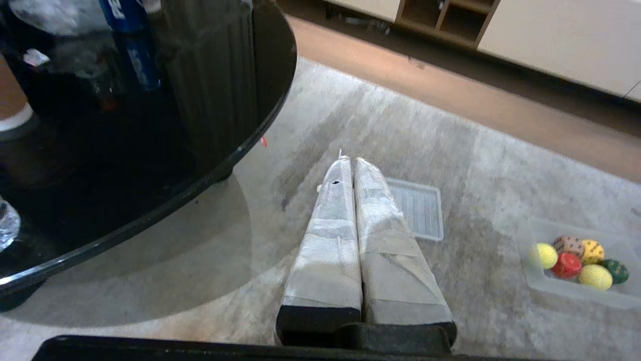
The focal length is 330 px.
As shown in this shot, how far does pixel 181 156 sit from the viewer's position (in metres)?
0.39

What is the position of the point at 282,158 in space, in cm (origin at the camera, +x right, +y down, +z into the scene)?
(-11.7, -8.9, 100.7)

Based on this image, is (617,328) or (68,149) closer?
(68,149)

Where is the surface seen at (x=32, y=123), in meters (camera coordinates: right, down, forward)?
(-0.364, -0.081, 0.407)

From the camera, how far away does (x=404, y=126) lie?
1171 millimetres

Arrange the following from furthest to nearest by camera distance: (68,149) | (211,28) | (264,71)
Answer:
(211,28)
(264,71)
(68,149)

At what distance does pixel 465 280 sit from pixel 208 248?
644 mm

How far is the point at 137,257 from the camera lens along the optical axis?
75.9 centimetres

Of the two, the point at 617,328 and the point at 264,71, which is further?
the point at 617,328

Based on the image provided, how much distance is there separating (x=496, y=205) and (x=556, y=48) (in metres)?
0.77

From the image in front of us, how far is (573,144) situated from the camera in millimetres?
1218

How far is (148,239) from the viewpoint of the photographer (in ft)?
2.59

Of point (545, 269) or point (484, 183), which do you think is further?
point (484, 183)

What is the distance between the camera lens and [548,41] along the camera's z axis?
1.25 metres

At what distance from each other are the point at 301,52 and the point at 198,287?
3.590 ft

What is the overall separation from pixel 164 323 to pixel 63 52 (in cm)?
53.1

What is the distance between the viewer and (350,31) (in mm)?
1603

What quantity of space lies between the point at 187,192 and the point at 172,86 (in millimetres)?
210

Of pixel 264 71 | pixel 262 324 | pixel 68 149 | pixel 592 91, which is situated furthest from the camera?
pixel 592 91

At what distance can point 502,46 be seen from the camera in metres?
1.33

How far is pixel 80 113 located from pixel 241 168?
537 mm

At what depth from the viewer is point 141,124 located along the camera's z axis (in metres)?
0.42

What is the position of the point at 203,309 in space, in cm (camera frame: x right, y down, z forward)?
(-25.4, 26.5, 70.3)
